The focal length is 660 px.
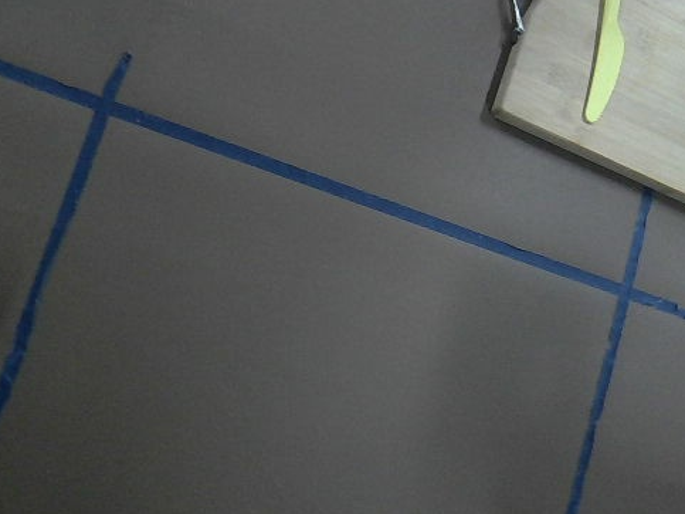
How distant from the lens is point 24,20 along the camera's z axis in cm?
43.0

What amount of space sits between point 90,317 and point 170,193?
0.309 feet

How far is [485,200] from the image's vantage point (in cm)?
48.6

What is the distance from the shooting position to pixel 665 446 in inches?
19.97

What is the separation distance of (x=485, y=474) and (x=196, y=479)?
203 mm

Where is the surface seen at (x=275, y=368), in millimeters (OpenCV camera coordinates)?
(-45, 76, 454)

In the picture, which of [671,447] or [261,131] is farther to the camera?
[671,447]

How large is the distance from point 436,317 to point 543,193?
5.00 inches

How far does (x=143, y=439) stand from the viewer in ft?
1.432

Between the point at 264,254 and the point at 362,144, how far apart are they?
10.5 cm

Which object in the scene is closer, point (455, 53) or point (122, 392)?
point (122, 392)

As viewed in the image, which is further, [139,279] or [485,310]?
[485,310]

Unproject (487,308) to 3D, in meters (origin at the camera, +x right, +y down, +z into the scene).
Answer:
(0.107, 0.038, 0.483)

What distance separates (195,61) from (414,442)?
30.5 centimetres

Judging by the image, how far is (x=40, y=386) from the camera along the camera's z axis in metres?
0.426

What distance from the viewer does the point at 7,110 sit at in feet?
1.401

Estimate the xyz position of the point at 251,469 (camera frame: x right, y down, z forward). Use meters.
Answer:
(-0.060, 0.142, 0.448)

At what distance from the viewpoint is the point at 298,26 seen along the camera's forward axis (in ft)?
1.522

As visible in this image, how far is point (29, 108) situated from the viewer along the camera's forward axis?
42.9 cm

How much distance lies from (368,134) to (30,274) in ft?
0.789

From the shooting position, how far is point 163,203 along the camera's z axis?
1.454 ft
